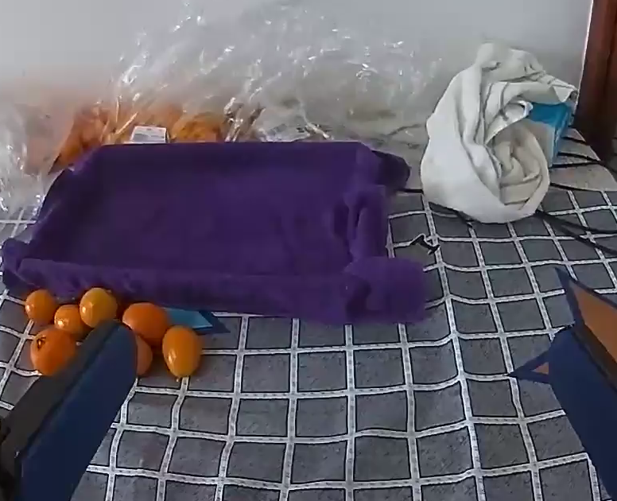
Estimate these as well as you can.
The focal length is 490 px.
distance the surface at (283,452) and the surface at (17,245)
Round it. Spell it out.
Thirteen inches

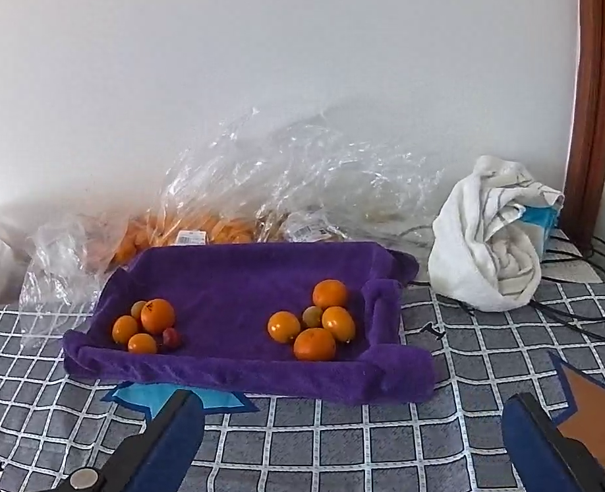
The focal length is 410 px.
distance the surface at (430,200) and the surface at (341,401)
Round it. Spell it out.
Thirteen inches

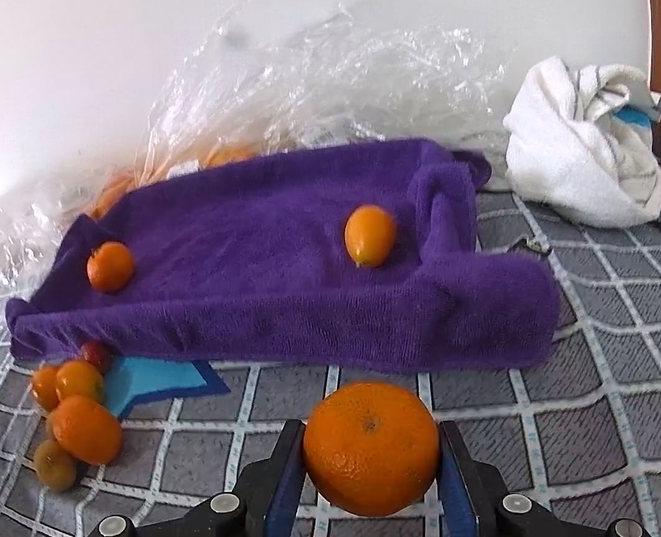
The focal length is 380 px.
distance the surface at (639,445) and the surface at (315,140)
Round it. Spell it out.
Fourteen inches

